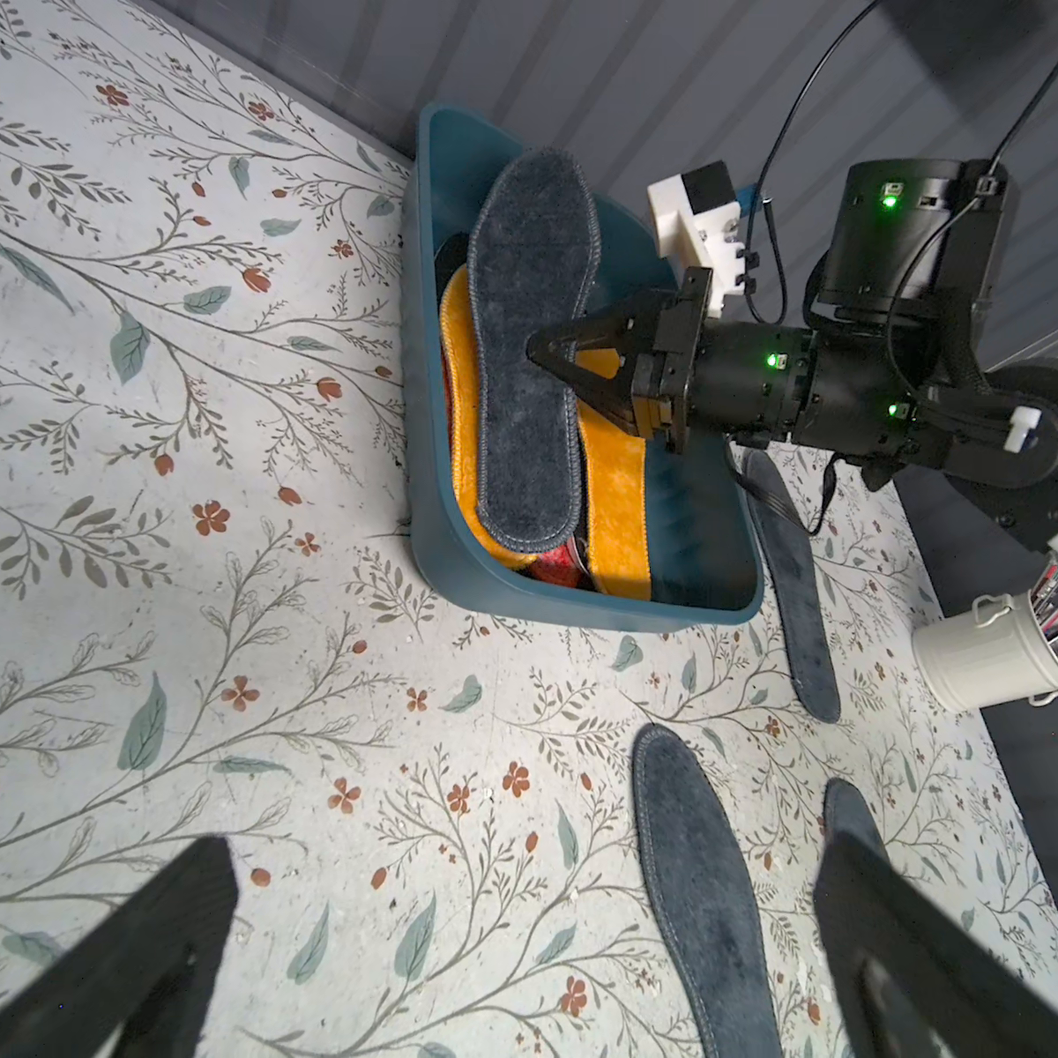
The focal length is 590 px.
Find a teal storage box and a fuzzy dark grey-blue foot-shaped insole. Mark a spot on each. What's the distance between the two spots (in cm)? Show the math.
Teal storage box: pixel (708, 585), depth ≈ 41.6 cm
Fuzzy dark grey-blue foot-shaped insole: pixel (537, 226), depth ≈ 37.2 cm
Difference across the image ≈ 24.7 cm
Depth difference = 41.6 - 37.2 = 4.4 cm
Straight-line distance = √(difference across the image² + depth difference²) = √(24.7² + 4.4²) = 25.1 cm
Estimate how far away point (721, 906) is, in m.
0.34
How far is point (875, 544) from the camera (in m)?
0.70
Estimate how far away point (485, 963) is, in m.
0.27
